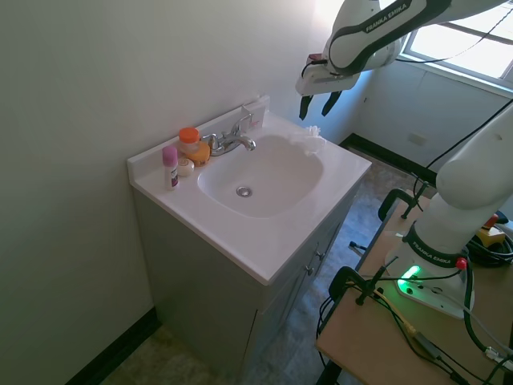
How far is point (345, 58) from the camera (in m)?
0.68
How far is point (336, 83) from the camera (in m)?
0.89
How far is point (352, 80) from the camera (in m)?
0.92
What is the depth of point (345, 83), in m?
0.91
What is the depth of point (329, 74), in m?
0.85
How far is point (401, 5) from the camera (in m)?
0.58
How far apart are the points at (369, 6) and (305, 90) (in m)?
0.23
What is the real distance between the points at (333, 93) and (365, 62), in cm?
27.3
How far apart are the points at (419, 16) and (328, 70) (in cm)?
29.0
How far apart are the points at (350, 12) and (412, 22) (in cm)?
19.4
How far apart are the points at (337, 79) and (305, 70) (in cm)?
11.6
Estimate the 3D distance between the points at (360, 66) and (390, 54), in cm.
10.2
